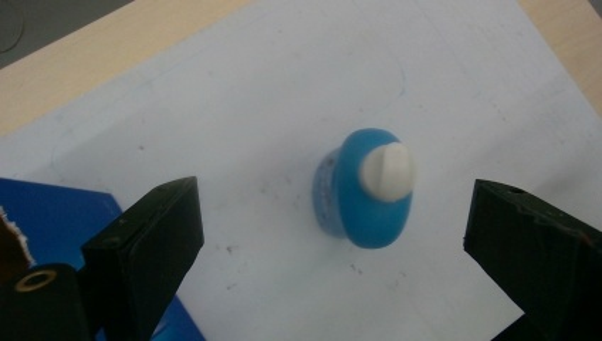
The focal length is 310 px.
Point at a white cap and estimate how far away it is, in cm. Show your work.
Location: (372, 186)
Edges: (386, 145), (386, 201)
Apparent size = 201 - 145 = 56 px
Physical size ≈ 3.2 cm
Distance from the camera = focal length · physical size / apparent size = 310 · 3.2 / 56 = 17.7 cm
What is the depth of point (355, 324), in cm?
35.2
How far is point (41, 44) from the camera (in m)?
1.038
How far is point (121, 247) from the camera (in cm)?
6.0
